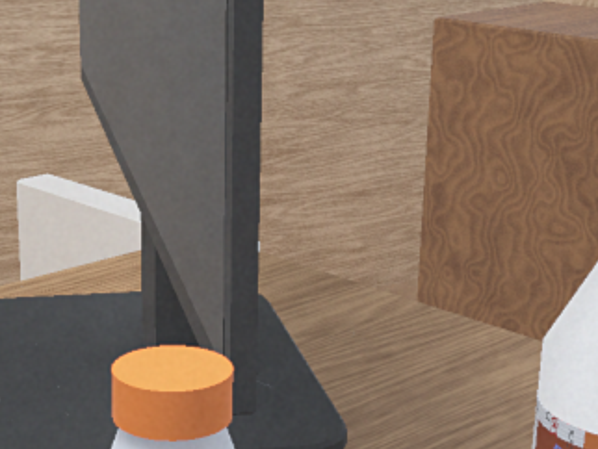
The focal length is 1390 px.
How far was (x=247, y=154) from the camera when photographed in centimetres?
38.6

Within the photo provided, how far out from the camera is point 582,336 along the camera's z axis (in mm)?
411

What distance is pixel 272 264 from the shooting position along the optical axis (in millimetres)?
880

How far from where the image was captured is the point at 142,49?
0.575m

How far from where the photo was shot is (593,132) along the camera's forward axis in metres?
1.819

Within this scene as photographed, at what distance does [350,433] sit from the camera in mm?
639
